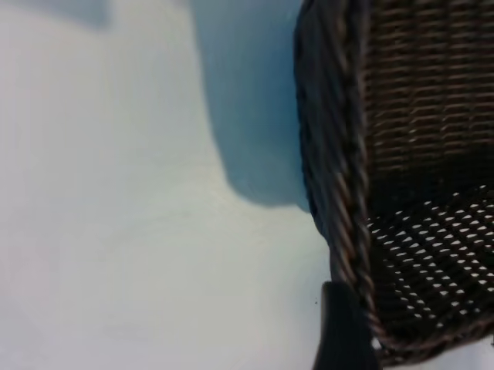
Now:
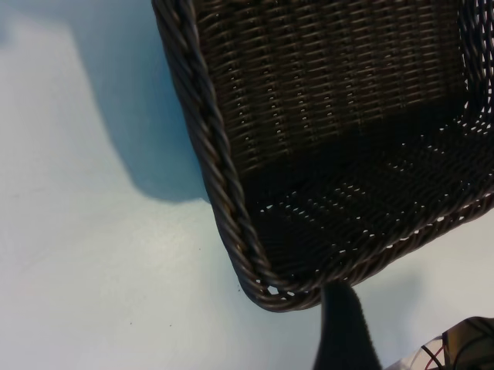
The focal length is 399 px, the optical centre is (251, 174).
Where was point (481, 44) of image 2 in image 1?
out of view
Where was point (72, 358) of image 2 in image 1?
out of view
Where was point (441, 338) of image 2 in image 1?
out of view
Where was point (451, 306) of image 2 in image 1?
out of view
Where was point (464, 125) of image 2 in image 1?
out of view
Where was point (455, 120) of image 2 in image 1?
out of view
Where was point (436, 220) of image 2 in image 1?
out of view
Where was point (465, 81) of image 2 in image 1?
out of view
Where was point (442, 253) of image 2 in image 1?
out of view
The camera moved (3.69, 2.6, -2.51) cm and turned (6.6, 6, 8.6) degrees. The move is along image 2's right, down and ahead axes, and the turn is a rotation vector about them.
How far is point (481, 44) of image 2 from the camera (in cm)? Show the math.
Match in image 1: out of view, so can't triangulate
Depth ~ 28.4 cm
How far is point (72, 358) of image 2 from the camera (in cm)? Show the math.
Match in image 1: out of view, so can't triangulate
Depth ~ 23.0 cm
